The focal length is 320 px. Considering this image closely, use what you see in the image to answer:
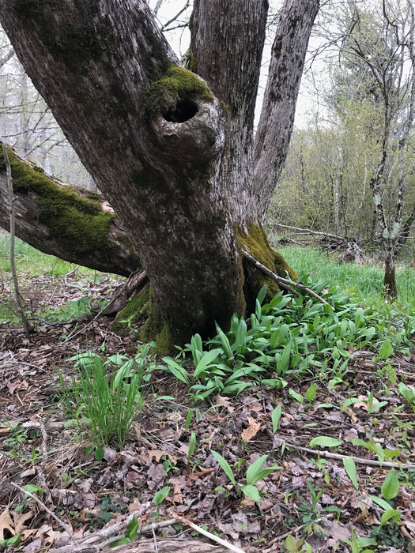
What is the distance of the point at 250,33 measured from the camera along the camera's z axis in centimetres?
257

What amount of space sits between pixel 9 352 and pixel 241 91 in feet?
9.98

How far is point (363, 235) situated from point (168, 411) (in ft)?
38.4

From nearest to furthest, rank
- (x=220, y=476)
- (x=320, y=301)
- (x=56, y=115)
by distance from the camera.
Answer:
(x=220, y=476), (x=56, y=115), (x=320, y=301)

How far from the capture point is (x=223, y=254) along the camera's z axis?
2.47 m

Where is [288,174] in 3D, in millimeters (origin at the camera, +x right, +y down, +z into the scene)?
(3337, -4163, 13305)

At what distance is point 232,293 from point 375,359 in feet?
3.99

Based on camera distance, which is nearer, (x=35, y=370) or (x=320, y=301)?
(x=35, y=370)

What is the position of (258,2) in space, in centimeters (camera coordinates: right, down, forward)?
(39, -212, 251)

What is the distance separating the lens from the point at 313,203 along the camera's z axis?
40.3ft

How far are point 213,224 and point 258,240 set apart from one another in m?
1.28

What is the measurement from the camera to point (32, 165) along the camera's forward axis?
3.41 meters

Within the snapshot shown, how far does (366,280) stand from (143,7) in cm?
558

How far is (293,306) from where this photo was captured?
317 centimetres

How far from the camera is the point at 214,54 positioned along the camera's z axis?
106 inches

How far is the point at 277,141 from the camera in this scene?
410 cm

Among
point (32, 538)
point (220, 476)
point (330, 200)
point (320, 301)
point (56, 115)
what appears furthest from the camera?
point (330, 200)

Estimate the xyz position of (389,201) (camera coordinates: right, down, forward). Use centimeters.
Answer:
(574, -236, 1024)

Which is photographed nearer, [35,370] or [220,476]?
[220,476]

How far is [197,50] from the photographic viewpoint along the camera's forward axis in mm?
2809

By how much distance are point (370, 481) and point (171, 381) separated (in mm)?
1374

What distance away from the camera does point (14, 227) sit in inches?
117
